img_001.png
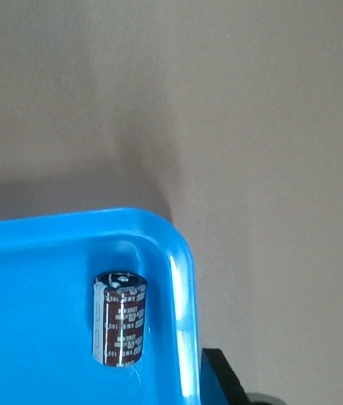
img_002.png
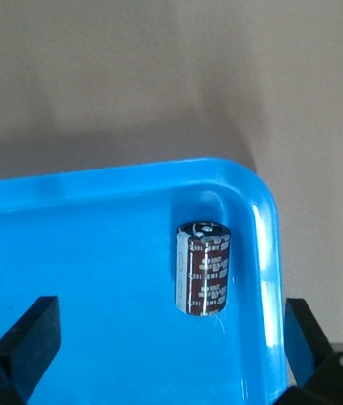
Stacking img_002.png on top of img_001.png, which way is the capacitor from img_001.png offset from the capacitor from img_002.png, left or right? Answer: left
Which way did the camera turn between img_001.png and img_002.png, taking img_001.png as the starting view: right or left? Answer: left
